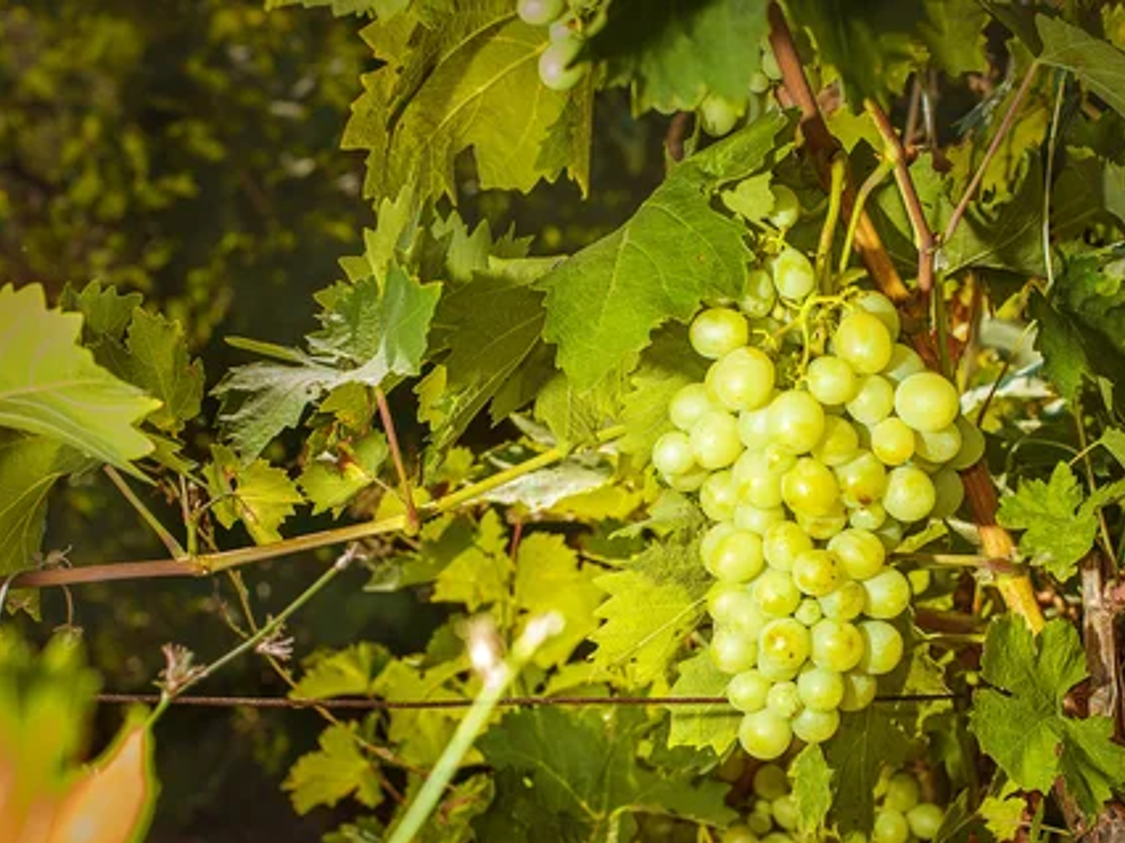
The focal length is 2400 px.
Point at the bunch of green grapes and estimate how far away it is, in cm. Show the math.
Location: (812, 498)
Edges: (806, 260), (806, 741)
Size in pixels = 741 - 260 = 481 px
True size ≈ 16.2 cm
Distance from the camera = focal length * true size / size in pixels = 2400 * 16.2 / 481 = 80.8 cm
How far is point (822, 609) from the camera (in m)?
0.817
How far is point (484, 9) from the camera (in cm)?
86.6
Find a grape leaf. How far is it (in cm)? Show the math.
Location: (643, 281)
Edges: (558, 350), (727, 218)
Size in pixels = sqrt((727 - 558)^2 + (350 - 218)^2) = 214 px
True size ≈ 7.1 cm
Distance from the camera = focal length * true size / size in pixels = 2400 * 7.1 / 214 = 79.6 cm
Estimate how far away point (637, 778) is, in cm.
104.6
